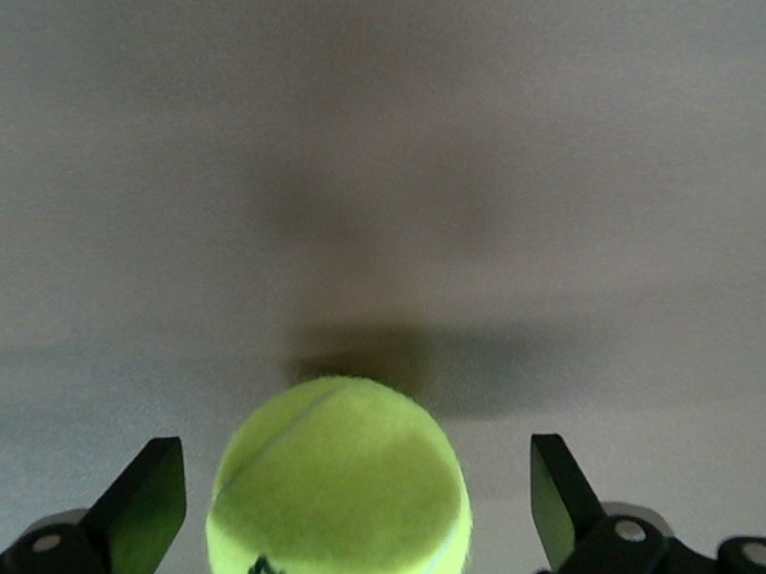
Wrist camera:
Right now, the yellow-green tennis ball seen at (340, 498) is 1.1 inches from the gripper tips.
